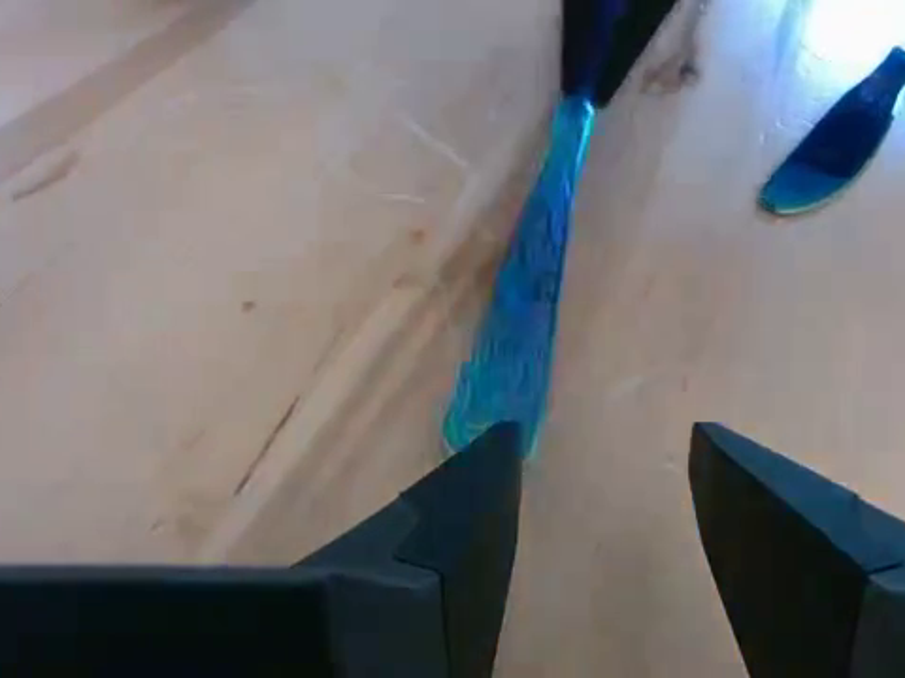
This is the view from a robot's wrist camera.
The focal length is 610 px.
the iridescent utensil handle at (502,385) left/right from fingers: left: 0.7 inches
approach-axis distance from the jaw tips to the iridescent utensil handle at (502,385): 0.9 inches
